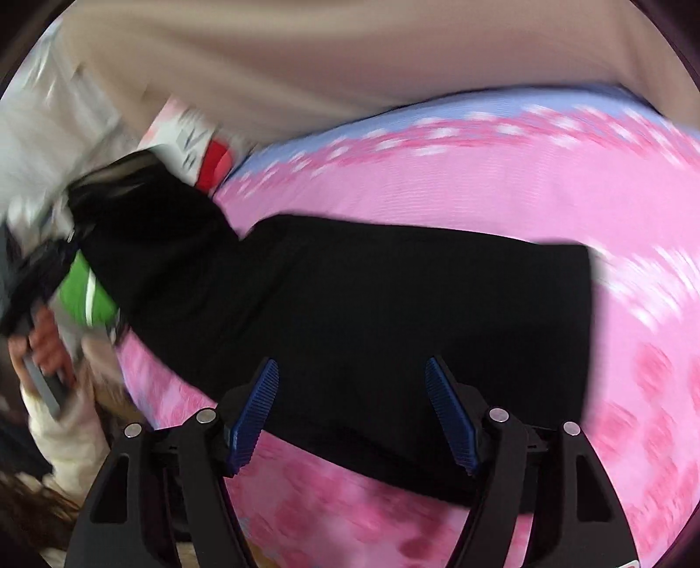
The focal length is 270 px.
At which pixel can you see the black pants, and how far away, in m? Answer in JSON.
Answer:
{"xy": [372, 314], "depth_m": 0.184}

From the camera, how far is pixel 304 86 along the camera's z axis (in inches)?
17.20

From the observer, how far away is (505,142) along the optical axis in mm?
267

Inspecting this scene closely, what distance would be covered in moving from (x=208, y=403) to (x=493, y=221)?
0.325m

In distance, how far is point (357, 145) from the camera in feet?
1.438

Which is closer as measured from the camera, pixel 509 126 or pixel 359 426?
pixel 359 426

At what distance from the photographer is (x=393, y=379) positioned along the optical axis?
0.511 ft

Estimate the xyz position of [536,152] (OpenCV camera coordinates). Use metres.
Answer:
(0.218, -0.167, 0.233)

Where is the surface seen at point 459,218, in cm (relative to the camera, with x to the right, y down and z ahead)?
(10.0, -7.0, 23.3)

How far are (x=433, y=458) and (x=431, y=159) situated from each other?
33.1 cm

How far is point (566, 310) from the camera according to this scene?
13.1cm

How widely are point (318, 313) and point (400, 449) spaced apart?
11.7cm

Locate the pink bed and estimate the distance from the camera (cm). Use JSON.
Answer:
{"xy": [546, 187], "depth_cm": 20.1}

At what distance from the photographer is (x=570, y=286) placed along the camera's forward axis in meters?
0.137

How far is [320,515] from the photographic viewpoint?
13.1 centimetres

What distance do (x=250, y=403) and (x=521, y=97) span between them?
545mm

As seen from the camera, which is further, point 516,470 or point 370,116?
point 370,116

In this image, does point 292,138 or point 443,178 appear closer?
point 443,178

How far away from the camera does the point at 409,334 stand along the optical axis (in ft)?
0.544
